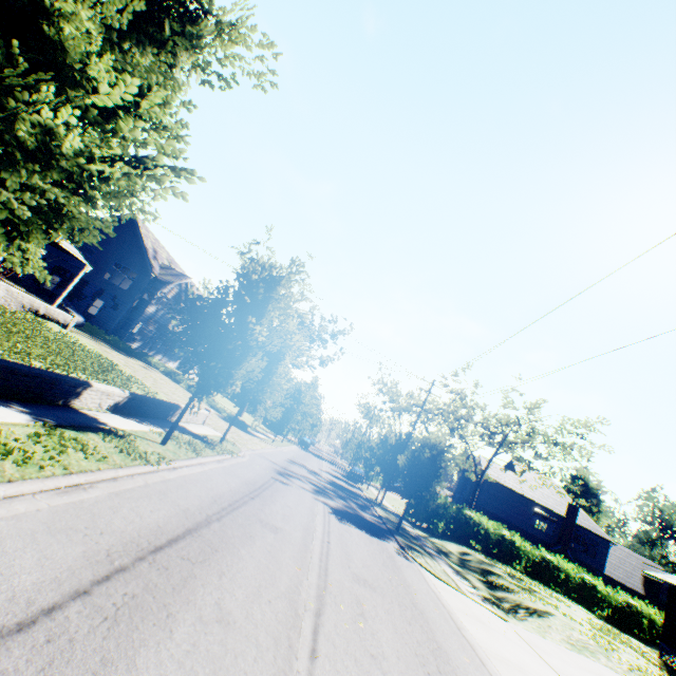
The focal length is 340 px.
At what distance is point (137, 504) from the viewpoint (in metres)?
6.25

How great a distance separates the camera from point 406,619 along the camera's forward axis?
7629mm

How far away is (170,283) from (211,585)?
3157cm

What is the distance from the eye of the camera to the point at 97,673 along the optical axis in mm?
2896

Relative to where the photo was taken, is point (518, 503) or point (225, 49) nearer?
point (225, 49)

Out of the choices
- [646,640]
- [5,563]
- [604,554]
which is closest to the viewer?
[5,563]

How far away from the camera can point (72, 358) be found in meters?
16.0

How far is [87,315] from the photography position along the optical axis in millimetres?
30531

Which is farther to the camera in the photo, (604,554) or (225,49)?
(604,554)

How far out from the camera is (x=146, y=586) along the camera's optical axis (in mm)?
4242

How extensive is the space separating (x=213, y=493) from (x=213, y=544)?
3030mm

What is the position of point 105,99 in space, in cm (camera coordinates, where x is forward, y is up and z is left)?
(341, 240, 235)

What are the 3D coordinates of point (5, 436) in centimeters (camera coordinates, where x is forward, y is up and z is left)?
(577, -169, 567)

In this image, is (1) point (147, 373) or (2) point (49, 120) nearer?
(2) point (49, 120)

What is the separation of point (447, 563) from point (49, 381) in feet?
63.1

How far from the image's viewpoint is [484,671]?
23.4 ft

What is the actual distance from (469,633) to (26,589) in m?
10.2

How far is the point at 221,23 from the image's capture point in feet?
12.0

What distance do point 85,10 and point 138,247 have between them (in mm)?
35057

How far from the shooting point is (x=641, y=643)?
980 inches

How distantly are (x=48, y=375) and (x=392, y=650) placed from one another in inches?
381

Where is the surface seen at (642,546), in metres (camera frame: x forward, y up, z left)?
(78.62, -48.53, -70.89)

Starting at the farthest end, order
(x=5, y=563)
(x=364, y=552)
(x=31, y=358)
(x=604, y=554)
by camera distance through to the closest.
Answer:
(x=604, y=554), (x=31, y=358), (x=364, y=552), (x=5, y=563)
